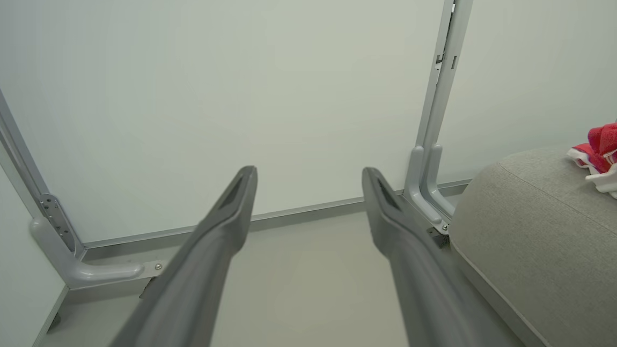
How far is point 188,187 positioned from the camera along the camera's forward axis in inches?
24.78

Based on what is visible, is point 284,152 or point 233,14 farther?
point 284,152

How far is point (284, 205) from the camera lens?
0.746 meters

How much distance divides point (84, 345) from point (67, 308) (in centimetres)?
11.9

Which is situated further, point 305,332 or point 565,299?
point 305,332

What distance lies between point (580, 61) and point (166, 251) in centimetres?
135.2

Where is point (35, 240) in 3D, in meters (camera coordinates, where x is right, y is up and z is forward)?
(-0.494, -0.123, 0.449)

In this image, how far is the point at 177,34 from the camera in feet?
1.531

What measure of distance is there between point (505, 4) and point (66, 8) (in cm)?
92.5

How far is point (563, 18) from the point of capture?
68.5 centimetres

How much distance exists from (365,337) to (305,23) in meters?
0.643

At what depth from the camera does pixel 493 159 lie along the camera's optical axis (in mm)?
879

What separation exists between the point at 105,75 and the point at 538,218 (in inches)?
31.06

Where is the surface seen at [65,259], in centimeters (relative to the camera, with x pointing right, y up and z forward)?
(-48.1, -17.1, 49.8)

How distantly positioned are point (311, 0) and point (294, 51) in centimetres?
10.1

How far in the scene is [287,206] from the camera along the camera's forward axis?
2.461 ft

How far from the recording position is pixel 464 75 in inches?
27.45

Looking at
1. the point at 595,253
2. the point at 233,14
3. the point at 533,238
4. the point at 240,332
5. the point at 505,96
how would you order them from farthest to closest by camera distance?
the point at 505,96
the point at 240,332
the point at 233,14
the point at 533,238
the point at 595,253

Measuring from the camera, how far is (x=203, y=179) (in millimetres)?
631

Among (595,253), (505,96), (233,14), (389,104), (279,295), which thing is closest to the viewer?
(595,253)

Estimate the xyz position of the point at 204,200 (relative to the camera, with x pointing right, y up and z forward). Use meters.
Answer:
(-0.261, -0.067, 0.660)

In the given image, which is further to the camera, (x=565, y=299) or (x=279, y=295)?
(x=279, y=295)

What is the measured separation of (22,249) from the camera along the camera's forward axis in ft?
1.376
